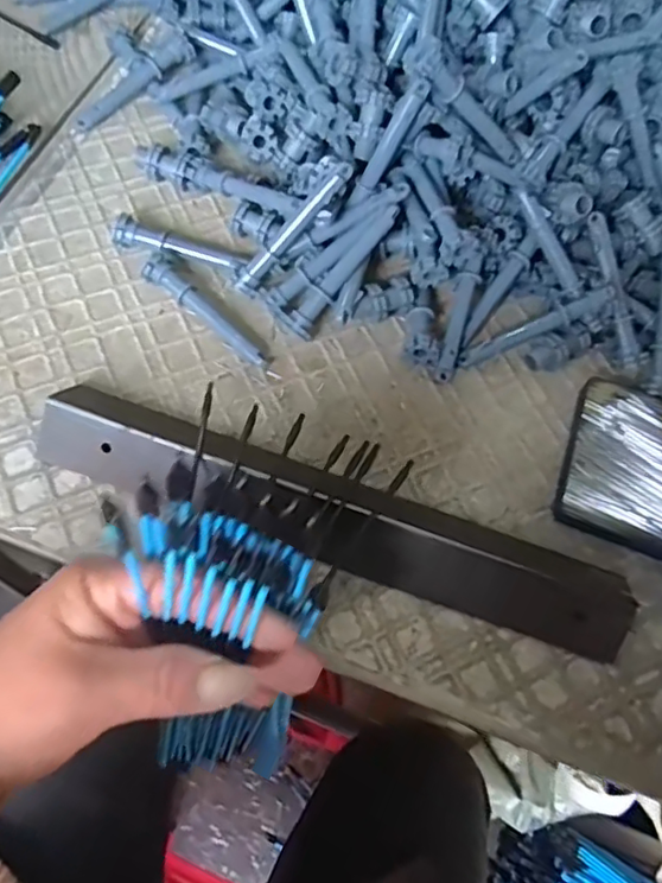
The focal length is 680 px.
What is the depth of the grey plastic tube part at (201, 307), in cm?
40.1
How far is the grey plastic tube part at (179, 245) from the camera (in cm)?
42.2
